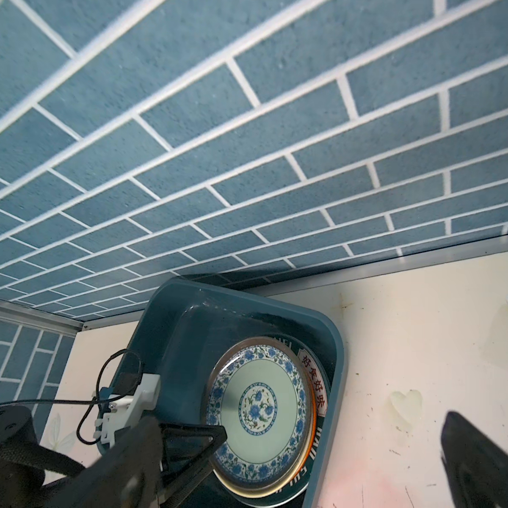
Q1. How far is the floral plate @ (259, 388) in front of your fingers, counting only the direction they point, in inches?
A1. The floral plate @ (259, 388) is 7.6 inches ahead.

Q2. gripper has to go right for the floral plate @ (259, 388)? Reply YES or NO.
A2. NO

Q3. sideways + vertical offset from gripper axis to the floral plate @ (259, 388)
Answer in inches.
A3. It's 1.7 inches left and 8.0 inches down.

